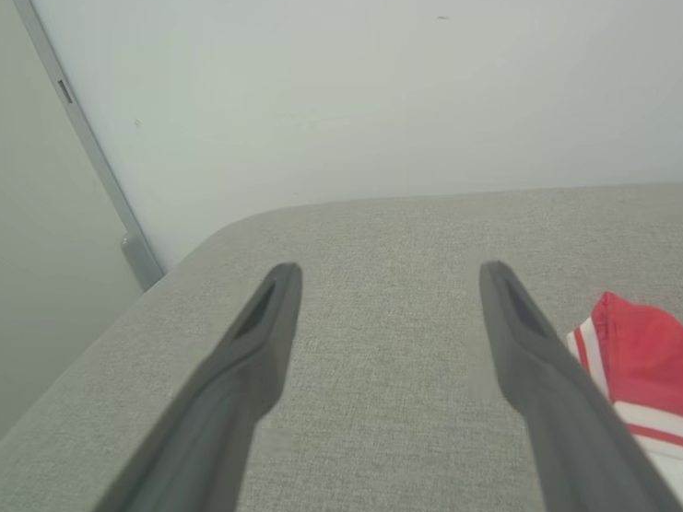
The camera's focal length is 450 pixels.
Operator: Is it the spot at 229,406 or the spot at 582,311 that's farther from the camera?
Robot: The spot at 582,311 is further away.
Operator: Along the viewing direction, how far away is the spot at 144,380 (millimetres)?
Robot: About 337 millimeters from the camera.
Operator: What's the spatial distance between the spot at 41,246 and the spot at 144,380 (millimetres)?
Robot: The distance is about 538 millimeters.
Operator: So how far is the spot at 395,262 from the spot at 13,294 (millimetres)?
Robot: The distance is about 625 millimeters.
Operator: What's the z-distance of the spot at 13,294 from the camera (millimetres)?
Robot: The spot at 13,294 sits about 715 millimeters away.
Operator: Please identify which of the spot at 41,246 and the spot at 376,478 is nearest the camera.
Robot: The spot at 376,478, I think.
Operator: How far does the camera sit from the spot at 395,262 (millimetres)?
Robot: Maybe 373 millimeters.
